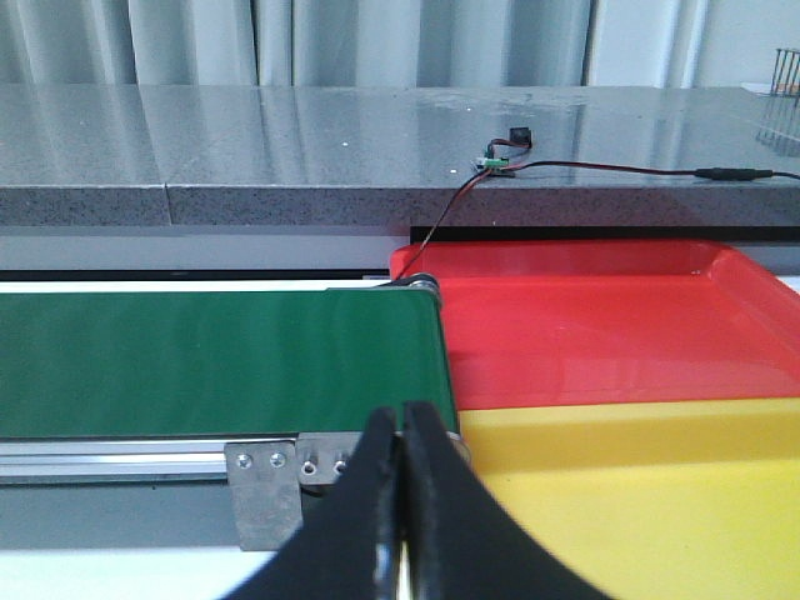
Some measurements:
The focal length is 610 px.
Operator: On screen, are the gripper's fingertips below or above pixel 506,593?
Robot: Above
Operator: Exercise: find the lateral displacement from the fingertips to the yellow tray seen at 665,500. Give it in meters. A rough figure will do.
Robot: right 0.14
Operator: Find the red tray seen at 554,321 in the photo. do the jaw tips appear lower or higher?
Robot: Lower
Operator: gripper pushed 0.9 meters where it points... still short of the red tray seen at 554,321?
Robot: No
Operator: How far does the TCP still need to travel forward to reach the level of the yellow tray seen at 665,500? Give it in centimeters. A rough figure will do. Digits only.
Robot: 18
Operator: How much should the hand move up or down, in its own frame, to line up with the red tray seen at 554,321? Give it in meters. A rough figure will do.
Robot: down 0.14
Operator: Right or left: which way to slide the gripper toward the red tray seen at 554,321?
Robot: right
